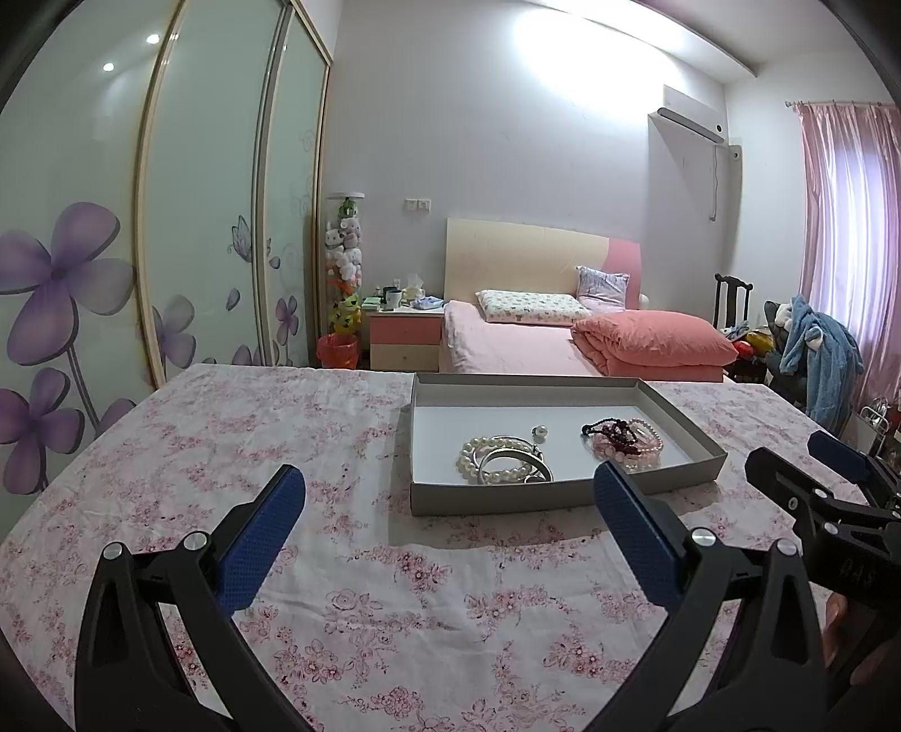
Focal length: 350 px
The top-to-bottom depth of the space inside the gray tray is 1.2 inches.
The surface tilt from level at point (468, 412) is 3 degrees.
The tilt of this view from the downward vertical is 69 degrees.
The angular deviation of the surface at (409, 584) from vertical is 90 degrees.
